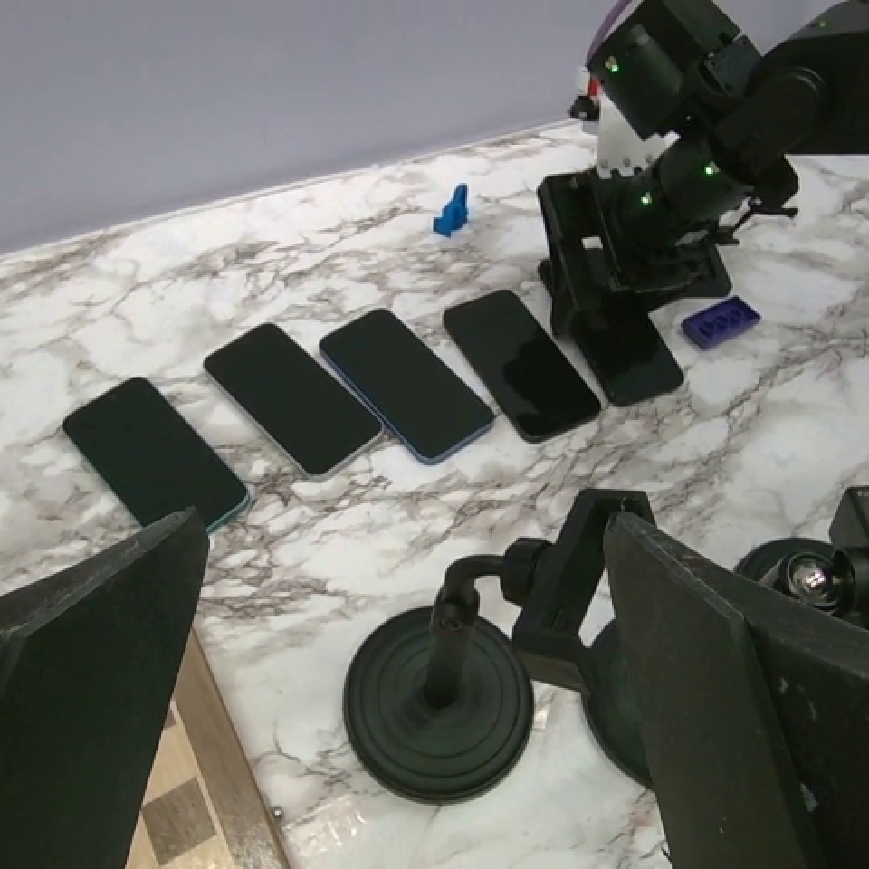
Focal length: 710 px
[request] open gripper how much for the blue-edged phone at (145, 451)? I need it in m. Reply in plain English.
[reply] Measured across, the blue-edged phone at (145, 451) comes to 0.07 metres.
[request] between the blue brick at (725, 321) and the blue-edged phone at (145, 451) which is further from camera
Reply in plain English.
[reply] Of the blue brick at (725, 321) and the blue-edged phone at (145, 451), the one farther from the camera is the blue brick.
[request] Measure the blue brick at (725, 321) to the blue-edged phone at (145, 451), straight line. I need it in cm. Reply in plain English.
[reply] Straight-line distance, the blue brick at (725, 321) to the blue-edged phone at (145, 451): 48 centimetres.
